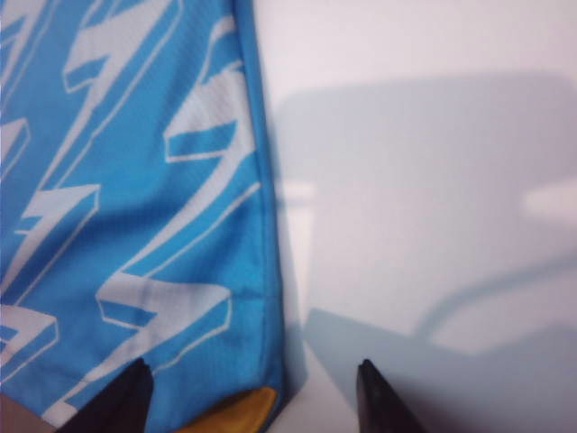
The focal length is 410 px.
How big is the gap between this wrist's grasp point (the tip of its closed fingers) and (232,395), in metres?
0.056

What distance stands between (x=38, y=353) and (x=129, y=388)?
7.65 inches

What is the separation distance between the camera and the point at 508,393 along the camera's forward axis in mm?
98

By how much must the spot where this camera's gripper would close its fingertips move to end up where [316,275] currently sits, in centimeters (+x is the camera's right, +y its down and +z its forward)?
(1.6, -1.8, 3.2)

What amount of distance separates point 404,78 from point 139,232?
124mm

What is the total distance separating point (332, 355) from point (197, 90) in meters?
0.103

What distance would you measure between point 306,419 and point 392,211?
7.4 cm

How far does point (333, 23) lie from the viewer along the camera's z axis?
12.2cm

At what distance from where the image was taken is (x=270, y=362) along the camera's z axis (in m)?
0.134

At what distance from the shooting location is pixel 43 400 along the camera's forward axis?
23.7cm

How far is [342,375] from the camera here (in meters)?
0.124

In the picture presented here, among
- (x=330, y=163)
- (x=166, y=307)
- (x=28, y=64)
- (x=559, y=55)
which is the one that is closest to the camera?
(x=559, y=55)

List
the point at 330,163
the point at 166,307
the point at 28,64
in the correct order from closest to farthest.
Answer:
the point at 330,163
the point at 166,307
the point at 28,64

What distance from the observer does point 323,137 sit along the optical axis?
125 millimetres

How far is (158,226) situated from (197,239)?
0.025 metres

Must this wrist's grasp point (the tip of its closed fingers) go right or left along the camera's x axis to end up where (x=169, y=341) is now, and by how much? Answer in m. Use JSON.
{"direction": "left", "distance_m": 0.042}

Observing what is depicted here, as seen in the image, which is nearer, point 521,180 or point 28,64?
point 521,180

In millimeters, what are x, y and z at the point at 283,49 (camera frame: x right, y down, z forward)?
(-3, -53, 132)

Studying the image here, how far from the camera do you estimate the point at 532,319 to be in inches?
3.74

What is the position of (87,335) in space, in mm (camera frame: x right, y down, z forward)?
(-103, 60, 206)

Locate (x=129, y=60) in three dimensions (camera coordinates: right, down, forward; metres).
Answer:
(-0.070, -0.066, 0.175)

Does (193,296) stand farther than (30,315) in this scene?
No

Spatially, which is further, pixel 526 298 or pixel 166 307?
pixel 166 307

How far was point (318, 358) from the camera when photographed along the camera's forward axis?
0.423ft

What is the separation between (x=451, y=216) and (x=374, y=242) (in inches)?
0.87

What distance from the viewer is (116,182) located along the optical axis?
0.595 ft

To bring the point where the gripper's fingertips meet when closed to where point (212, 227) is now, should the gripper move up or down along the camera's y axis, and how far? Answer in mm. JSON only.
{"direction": "up", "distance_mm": 33}
